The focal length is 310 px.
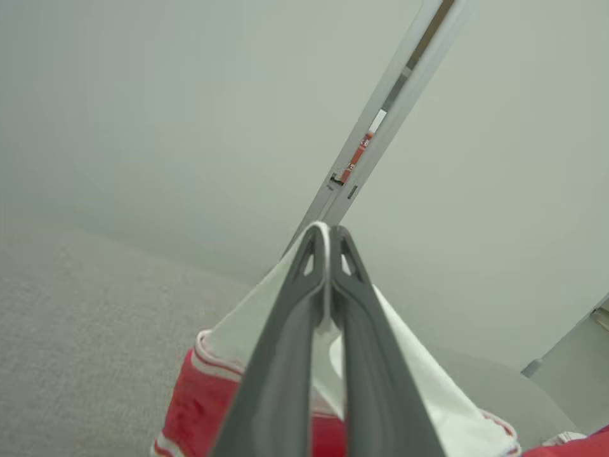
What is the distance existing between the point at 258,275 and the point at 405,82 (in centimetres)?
54.1

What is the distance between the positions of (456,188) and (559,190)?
0.292 m

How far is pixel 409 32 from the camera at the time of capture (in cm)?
55.5

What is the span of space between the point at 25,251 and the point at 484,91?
2.575ft

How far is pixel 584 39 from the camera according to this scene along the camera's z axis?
0.587m

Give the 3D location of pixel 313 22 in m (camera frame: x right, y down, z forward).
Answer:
(0.015, -0.364, 0.531)

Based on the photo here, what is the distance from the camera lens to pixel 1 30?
1.593 ft

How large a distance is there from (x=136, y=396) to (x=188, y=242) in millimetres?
492

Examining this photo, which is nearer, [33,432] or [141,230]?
[33,432]

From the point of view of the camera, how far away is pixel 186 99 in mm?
568

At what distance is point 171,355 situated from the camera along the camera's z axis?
0.288 meters

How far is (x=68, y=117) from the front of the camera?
0.560 meters

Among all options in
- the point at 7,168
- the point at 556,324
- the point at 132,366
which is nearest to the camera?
the point at 132,366

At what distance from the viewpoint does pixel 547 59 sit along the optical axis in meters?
0.598

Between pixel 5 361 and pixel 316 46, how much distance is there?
589 mm

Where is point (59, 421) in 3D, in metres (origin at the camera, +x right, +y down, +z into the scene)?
(-0.165, 0.130, 0.209)

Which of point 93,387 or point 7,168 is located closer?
point 93,387

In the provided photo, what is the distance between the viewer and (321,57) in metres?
0.558

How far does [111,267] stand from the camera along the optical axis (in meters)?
0.351

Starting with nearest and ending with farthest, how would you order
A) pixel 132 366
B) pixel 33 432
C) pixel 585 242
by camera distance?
pixel 33 432
pixel 132 366
pixel 585 242

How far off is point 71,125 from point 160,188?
18.8 centimetres

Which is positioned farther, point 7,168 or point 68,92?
point 7,168

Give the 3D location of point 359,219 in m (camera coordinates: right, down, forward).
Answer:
(0.129, -0.022, 0.721)
